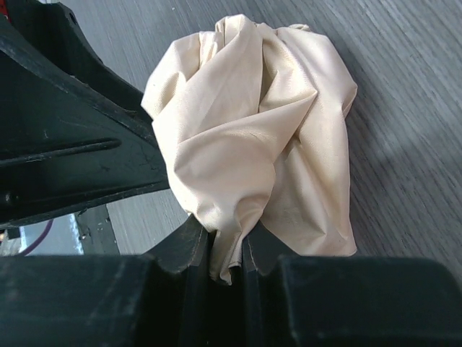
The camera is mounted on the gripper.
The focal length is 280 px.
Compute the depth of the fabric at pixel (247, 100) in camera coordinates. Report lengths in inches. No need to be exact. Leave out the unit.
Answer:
4
